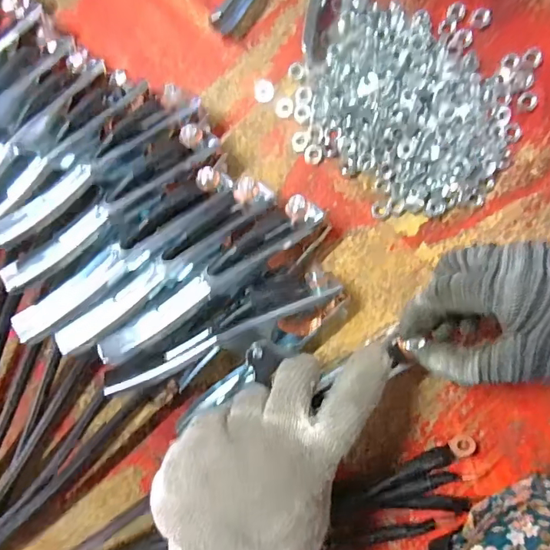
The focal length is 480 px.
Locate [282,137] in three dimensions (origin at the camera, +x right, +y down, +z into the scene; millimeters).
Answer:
(6, -104, 355)

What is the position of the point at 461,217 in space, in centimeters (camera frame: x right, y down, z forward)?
(13.1, -4.1, 33.3)

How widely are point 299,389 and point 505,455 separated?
0.166m

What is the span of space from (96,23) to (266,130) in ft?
0.541

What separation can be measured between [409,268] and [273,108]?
0.155 meters

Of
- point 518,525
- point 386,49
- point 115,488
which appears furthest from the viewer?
point 115,488

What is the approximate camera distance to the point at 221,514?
252mm

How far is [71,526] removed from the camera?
396 mm

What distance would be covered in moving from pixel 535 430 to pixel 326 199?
0.214m

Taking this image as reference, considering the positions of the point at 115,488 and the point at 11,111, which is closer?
the point at 11,111

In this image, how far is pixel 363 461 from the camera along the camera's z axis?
351 mm

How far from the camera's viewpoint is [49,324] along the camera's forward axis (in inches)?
12.40

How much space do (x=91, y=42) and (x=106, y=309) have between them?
21.8 centimetres

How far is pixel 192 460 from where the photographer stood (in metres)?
0.268

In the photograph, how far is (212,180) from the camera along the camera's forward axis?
0.325 meters

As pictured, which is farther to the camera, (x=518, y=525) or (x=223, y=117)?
(x=223, y=117)

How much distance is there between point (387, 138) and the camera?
0.325 meters

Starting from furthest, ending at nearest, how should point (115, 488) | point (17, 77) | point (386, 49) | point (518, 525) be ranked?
point (115, 488) > point (17, 77) > point (386, 49) > point (518, 525)

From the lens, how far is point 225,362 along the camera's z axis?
0.372 m

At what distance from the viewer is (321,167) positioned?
34.9 cm

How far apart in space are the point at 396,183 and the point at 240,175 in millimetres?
117

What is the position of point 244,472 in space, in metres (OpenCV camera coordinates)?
(-0.015, 0.101, 0.257)

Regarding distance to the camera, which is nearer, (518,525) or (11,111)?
(518,525)
